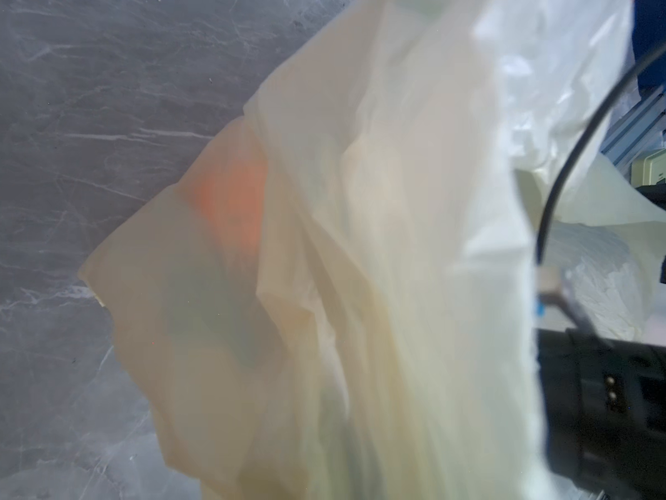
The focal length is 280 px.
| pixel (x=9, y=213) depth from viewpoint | 16 cm |
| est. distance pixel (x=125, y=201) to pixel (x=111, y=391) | 13 cm |
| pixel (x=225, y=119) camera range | 21 cm |
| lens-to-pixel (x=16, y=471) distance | 18 cm |
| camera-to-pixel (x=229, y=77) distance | 21 cm |
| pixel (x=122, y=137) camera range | 18 cm |
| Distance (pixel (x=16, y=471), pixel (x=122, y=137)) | 22 cm |
